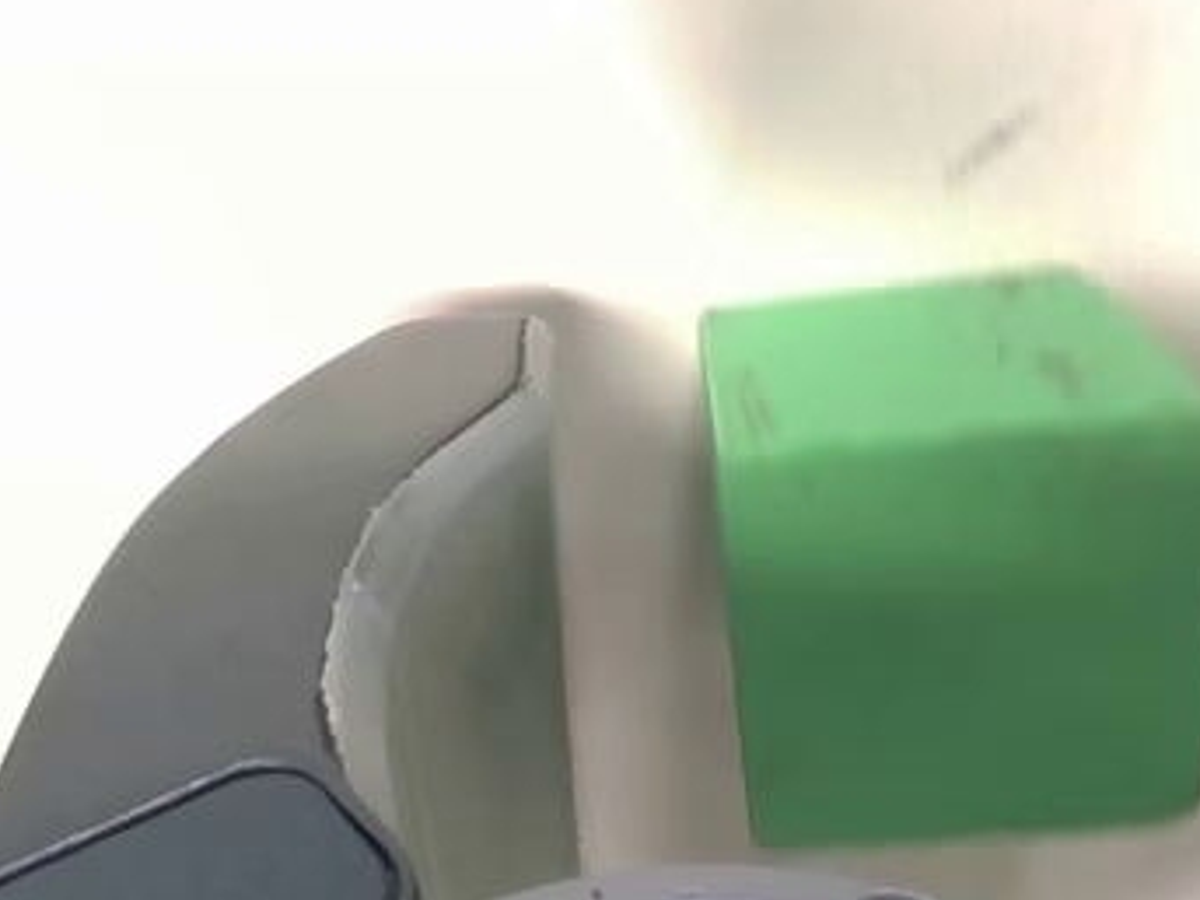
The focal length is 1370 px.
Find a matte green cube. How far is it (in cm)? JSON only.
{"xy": [963, 471], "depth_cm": 11.1}
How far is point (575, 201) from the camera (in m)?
0.143
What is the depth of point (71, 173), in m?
0.146
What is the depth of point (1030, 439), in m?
0.110
